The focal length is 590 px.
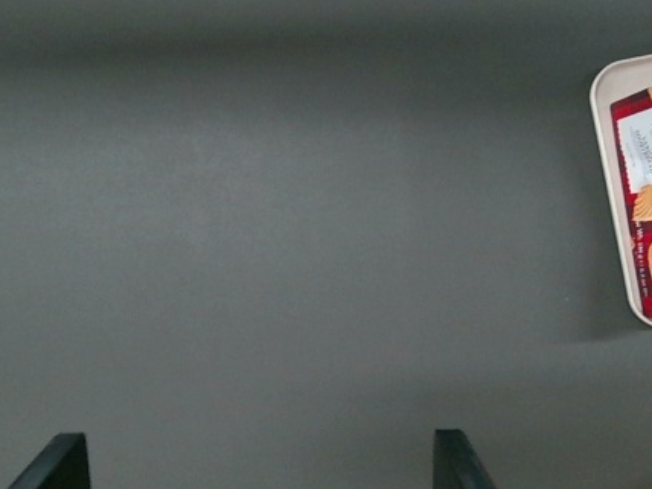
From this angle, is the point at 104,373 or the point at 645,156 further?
the point at 104,373

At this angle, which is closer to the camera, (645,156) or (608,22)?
(645,156)

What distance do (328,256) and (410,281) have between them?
0.283 feet

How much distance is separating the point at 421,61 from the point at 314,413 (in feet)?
1.221

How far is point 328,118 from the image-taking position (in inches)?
23.66

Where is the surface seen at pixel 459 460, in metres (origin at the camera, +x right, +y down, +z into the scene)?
(0.029, 0.047, 0.128)

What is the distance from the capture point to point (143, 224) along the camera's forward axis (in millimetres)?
603

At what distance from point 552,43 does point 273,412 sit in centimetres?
46.5

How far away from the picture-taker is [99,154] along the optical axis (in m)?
0.603

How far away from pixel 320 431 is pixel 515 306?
0.233 metres

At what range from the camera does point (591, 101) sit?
1.949 ft

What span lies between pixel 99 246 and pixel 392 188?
307 millimetres

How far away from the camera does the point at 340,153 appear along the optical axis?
60.1 centimetres

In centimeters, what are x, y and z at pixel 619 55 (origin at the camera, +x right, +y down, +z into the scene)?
(29.1, -18.8, 59.8)

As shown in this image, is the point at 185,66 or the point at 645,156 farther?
the point at 185,66

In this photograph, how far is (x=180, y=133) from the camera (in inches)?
23.72

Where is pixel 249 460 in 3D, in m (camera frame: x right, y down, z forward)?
(-0.079, 0.222, 0.601)

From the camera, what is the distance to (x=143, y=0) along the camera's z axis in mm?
603

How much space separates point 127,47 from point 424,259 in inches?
14.78

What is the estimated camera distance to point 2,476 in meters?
0.604

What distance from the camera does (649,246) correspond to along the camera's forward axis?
1.869 feet
